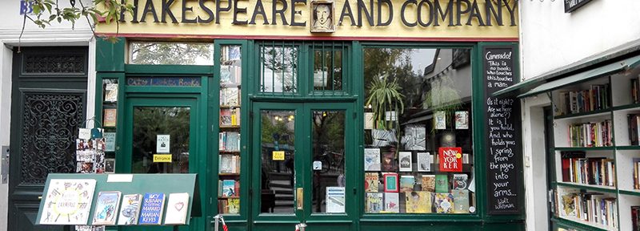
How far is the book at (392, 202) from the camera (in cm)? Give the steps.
Endpoints: (391, 192), (391, 212)
Real size ≈ 30.7 cm
Size in pixels = 212 - 192 = 20 px
Focal length ≈ 470 px
Depth = focal length × real size / size in pixels = 470 × 30.7 / 20 = 721.5 cm
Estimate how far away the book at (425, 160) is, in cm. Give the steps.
Endpoints: (424, 152), (424, 171)
Real size ≈ 30.2 cm
Size in pixels = 171 - 152 = 19 px
Depth = focal length × real size / size in pixels = 470 × 30.2 / 19 = 747.1 cm
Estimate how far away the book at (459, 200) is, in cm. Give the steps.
Endpoints: (460, 189), (460, 213)
Real size ≈ 36.6 cm
Size in pixels = 213 - 189 = 24 px
Depth = focal length × real size / size in pixels = 470 × 36.6 / 24 = 716.8 cm
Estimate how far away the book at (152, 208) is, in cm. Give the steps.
Endpoints: (154, 192), (149, 224)
Real size ≈ 31.6 cm
Size in pixels = √((154 - 149)² + (224 - 192)²) = 32 px
Depth = focal length × real size / size in pixels = 470 × 31.6 / 32 = 464.1 cm
